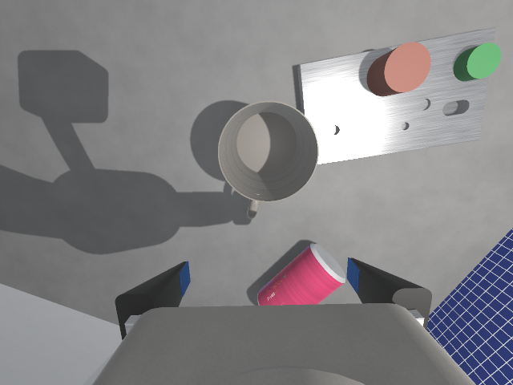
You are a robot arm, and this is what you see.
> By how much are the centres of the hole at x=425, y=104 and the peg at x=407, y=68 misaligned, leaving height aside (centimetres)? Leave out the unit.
5.8
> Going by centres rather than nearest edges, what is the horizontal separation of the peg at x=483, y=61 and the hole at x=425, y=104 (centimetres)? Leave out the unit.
5.5
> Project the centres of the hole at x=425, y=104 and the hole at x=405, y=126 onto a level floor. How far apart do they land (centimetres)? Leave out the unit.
3.0
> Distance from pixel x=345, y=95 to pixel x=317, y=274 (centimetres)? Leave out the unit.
22.2
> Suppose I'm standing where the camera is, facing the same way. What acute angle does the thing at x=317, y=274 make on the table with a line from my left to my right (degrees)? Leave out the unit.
49
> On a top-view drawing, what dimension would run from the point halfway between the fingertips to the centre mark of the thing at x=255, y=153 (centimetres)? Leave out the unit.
6.8
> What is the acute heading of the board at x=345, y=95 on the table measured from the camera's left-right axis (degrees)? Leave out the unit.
9
